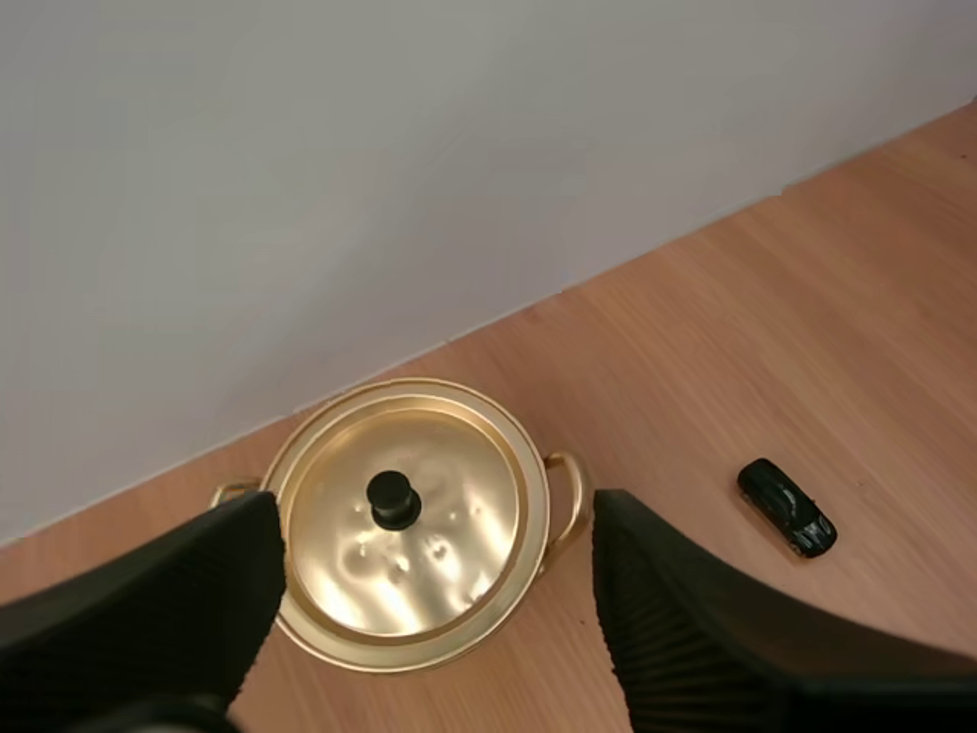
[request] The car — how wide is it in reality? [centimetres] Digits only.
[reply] 2.9
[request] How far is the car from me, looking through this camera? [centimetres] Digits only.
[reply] 37.5
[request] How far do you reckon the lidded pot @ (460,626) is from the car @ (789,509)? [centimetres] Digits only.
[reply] 22.1
